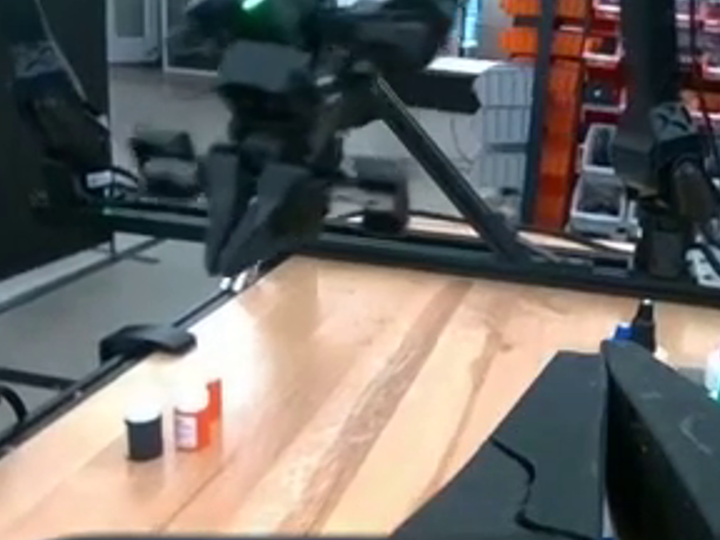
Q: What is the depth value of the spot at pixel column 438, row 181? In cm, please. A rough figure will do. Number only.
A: 76
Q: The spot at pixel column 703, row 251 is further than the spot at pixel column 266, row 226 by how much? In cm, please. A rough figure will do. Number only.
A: 22
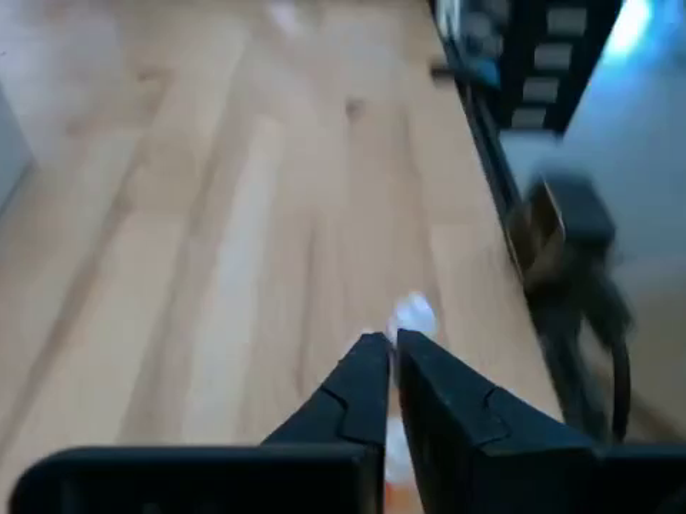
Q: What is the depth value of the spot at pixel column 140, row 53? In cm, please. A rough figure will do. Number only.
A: 41
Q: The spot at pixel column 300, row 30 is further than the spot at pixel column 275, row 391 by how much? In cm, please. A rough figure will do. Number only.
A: 26
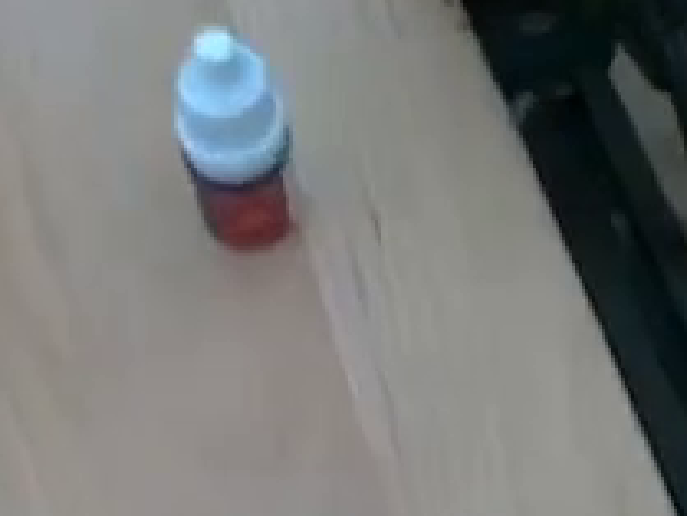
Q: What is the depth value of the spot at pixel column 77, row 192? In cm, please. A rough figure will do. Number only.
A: 20
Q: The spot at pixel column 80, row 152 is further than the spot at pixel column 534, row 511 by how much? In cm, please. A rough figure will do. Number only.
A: 4
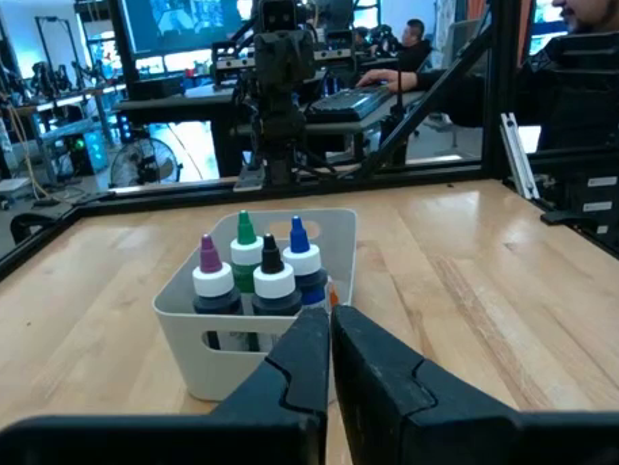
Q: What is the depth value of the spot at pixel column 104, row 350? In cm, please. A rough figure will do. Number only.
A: 39
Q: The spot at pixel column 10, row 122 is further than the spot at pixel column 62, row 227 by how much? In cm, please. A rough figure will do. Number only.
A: 294
